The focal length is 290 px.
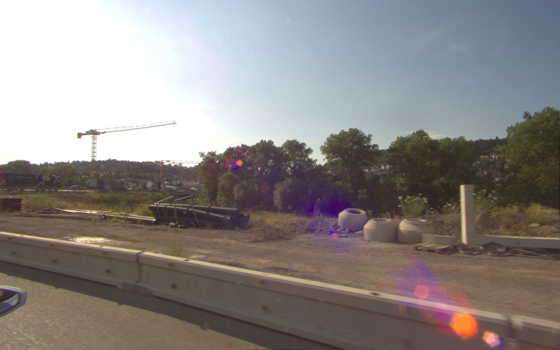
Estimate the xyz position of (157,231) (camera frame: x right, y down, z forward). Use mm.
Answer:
(-5232, 2111, 12214)

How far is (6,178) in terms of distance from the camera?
66.1 meters

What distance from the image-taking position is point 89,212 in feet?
65.8

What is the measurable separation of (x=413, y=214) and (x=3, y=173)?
86924 mm

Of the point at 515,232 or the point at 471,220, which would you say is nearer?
the point at 471,220

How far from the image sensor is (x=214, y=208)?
584 inches

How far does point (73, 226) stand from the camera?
13645 millimetres

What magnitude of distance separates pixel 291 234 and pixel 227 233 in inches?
108

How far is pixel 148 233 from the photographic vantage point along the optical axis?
12056 millimetres

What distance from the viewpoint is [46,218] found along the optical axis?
17.9 m

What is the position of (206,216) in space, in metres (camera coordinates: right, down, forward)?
(-3.69, 1.74, 14.40)

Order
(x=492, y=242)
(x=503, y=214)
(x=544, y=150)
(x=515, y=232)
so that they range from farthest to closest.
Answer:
(x=544, y=150) → (x=503, y=214) → (x=515, y=232) → (x=492, y=242)

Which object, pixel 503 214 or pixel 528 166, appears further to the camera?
pixel 528 166

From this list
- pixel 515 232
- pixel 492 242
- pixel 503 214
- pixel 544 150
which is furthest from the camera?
pixel 544 150

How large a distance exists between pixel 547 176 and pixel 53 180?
132m

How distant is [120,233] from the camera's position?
1191 centimetres

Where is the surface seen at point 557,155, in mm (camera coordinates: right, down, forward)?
(73182, -6284, 75646)

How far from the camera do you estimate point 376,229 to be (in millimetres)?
10566

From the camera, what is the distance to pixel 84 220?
55.5ft

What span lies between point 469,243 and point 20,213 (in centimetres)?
2667

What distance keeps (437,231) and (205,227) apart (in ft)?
34.7

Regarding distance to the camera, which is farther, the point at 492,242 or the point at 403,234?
the point at 403,234

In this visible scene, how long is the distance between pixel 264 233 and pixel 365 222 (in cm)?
436
